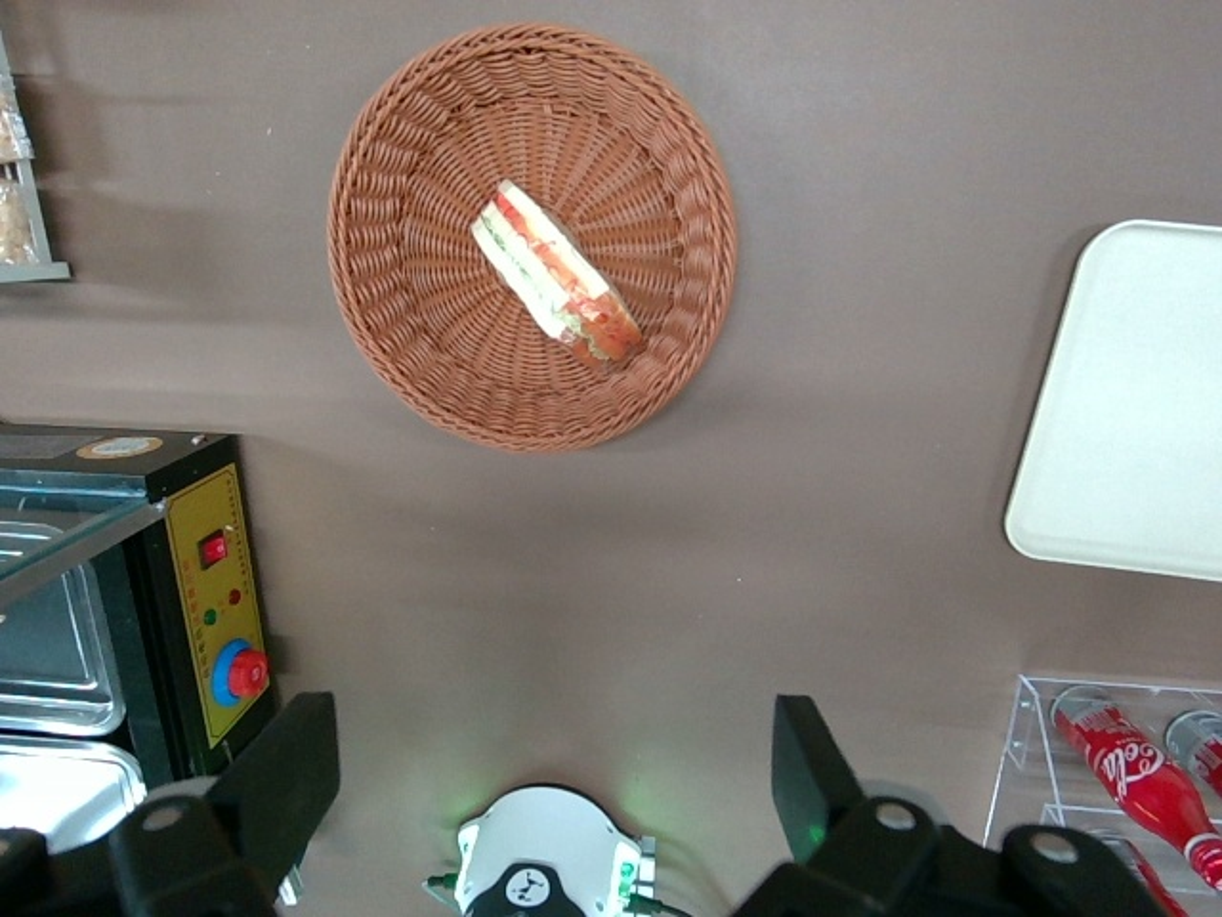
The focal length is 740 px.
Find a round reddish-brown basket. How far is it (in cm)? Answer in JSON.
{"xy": [430, 193], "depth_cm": 55.9}
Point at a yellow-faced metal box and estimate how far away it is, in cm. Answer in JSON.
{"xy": [201, 595], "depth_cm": 60.8}
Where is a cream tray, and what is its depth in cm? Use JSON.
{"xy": [1137, 402], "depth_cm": 56.4}
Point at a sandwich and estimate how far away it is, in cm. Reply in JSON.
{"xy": [560, 279], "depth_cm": 47.2}
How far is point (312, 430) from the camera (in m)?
0.646
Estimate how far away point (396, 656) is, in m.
0.714
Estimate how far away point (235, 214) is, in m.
0.592
